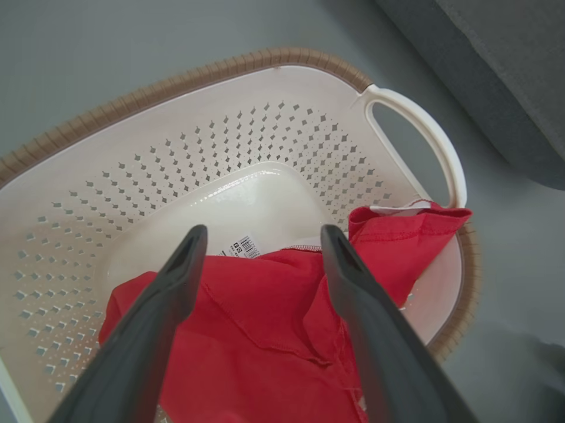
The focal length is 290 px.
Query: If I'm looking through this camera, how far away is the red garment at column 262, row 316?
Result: 23.4 centimeters
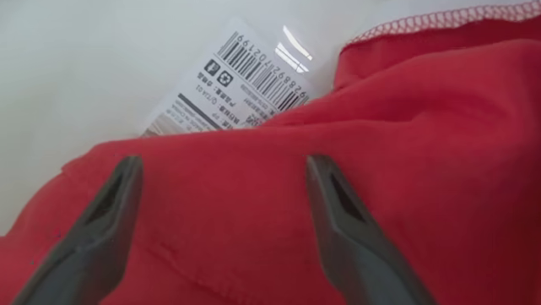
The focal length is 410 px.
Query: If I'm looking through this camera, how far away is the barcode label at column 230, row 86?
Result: 16.7 centimeters
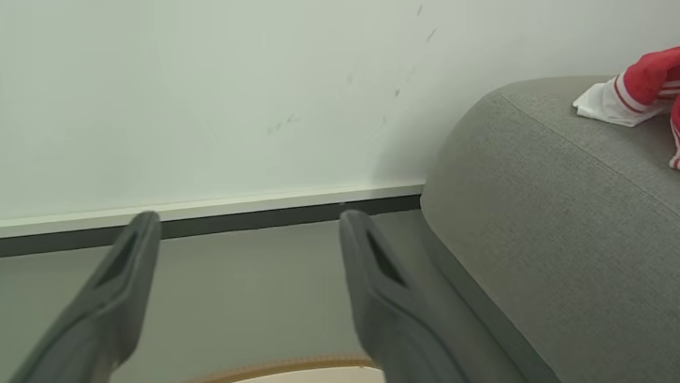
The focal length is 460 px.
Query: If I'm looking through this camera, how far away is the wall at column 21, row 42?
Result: 47.8 centimeters
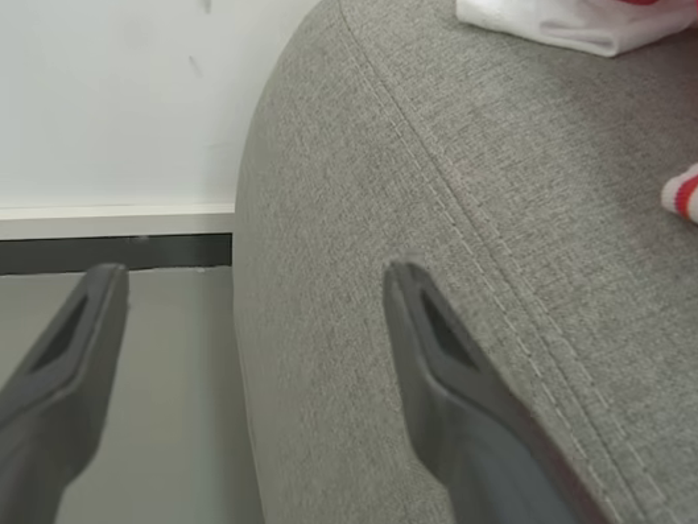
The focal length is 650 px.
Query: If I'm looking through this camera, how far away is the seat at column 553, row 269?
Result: 15.8 centimeters
